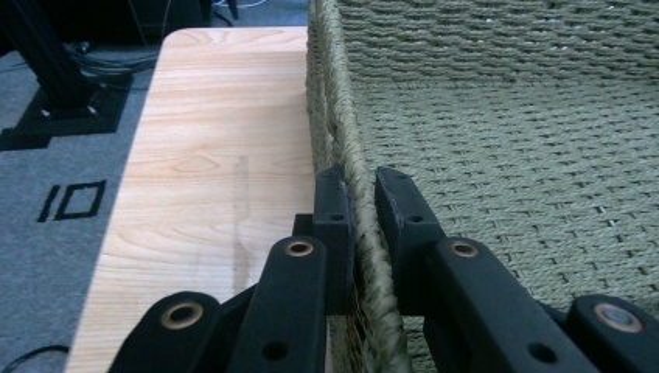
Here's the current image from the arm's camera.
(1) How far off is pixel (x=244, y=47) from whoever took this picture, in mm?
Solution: 334mm.
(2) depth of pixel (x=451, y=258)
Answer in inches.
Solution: 2.8in.
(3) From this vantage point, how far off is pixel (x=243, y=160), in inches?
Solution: 9.6in.
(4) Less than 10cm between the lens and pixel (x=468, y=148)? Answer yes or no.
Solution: No.
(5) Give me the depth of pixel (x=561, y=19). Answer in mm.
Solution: 266mm.
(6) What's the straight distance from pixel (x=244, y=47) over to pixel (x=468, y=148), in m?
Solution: 0.234m.
